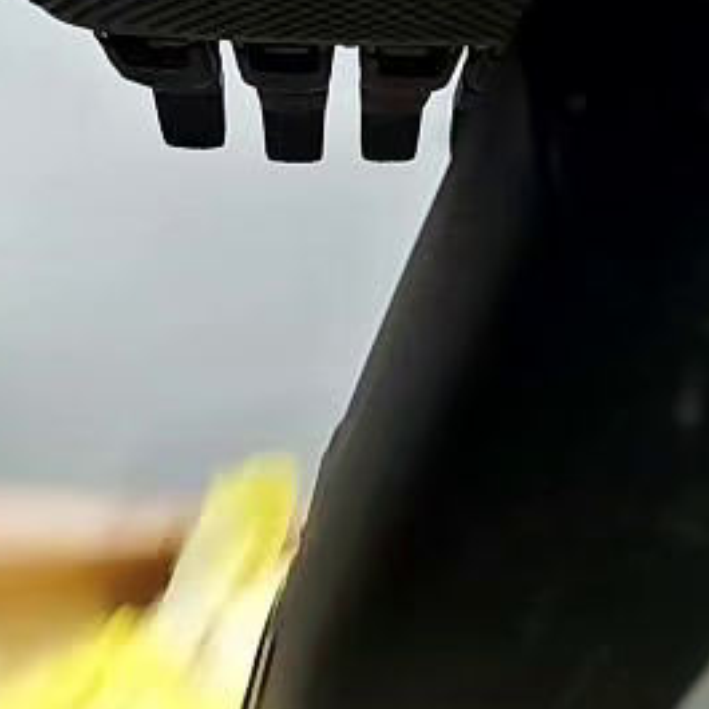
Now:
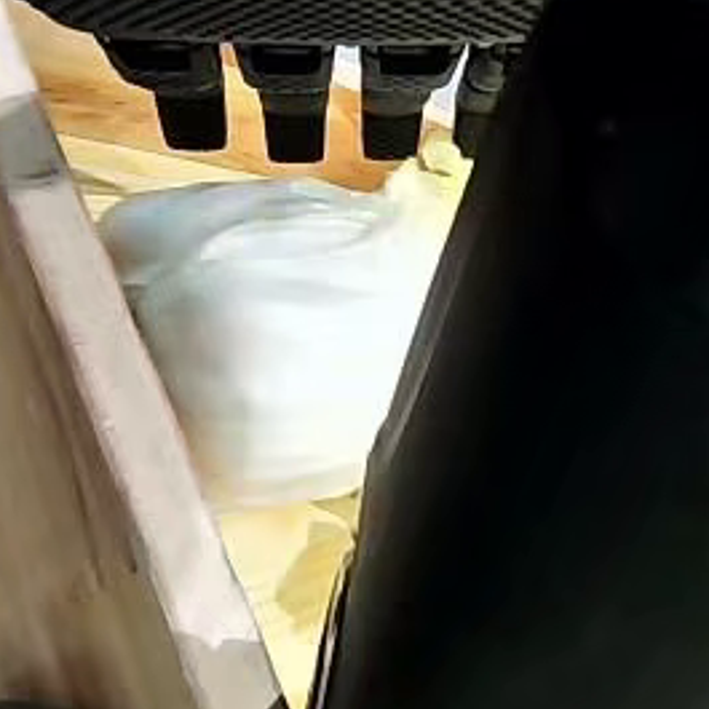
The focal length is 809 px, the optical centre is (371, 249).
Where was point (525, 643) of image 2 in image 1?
on the gripper
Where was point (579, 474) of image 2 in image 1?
on the gripper
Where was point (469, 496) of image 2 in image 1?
on the gripper
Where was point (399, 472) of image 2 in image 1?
on the gripper
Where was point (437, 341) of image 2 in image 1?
on the gripper
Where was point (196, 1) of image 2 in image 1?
on the gripper
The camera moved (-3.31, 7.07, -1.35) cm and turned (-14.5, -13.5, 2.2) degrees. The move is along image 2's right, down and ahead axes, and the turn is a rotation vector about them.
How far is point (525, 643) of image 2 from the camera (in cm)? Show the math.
In image 1: it moves with the camera, so can't triangulate
Depth ≈ 6.2 cm
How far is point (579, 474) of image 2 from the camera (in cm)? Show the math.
In image 1: it moves with the camera, so can't triangulate
Depth ≈ 5.5 cm
